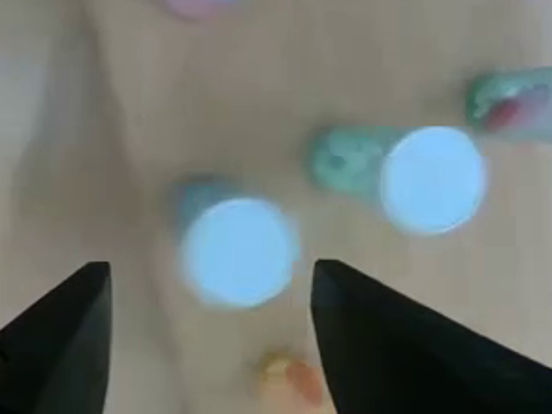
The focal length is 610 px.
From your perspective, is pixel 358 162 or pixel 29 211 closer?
pixel 358 162

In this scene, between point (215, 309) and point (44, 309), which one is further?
point (215, 309)

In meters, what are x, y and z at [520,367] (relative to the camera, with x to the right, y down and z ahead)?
(0.027, 0.018, 0.075)

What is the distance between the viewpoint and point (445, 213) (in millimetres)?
156

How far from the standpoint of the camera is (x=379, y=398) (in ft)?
0.287

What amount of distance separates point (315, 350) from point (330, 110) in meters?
0.083

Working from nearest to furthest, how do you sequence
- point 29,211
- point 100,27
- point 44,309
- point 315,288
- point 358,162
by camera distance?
point 44,309
point 315,288
point 100,27
point 358,162
point 29,211

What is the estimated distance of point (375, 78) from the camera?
0.691 ft

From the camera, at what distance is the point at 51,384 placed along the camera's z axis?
0.202ft

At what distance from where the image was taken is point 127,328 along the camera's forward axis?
0.245m

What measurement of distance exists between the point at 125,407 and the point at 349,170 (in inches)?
5.33

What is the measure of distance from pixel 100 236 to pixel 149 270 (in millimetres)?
24

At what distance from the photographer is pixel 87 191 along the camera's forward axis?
23.2cm

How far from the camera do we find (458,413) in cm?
7.1

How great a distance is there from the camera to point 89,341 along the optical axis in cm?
7.9

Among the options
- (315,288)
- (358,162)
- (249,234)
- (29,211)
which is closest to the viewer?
(315,288)

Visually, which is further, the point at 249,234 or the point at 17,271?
the point at 17,271

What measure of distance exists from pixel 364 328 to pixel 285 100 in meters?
0.125

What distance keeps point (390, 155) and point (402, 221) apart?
1.6cm

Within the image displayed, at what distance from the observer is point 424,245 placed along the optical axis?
22.5 centimetres

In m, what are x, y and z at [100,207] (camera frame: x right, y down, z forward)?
(-0.069, 0.000, 0.235)

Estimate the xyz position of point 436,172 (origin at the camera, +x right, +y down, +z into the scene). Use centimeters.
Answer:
(3.7, -0.8, 15.4)

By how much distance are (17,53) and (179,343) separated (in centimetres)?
12.4
